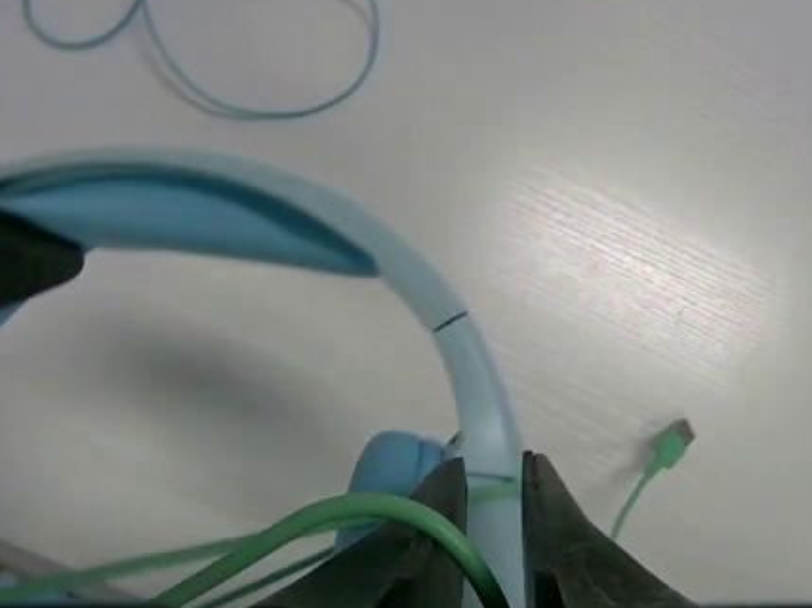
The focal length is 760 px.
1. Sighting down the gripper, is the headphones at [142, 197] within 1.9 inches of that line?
no
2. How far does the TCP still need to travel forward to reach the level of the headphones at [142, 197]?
It's 67 millimeters.
